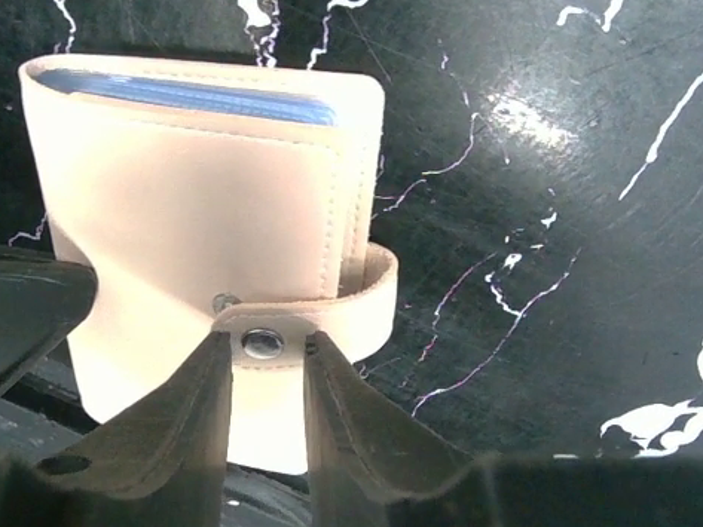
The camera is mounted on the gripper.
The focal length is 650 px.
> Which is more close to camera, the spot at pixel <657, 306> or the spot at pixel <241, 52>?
The spot at pixel <241, 52> is closer.
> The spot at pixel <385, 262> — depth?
That's 15.6cm.
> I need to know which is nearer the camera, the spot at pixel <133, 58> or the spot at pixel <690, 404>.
The nearer one is the spot at pixel <133, 58>.
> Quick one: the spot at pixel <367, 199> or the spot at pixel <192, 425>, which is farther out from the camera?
I think the spot at pixel <367, 199>.
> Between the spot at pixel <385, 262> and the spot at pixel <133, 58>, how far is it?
roughly 7.4cm
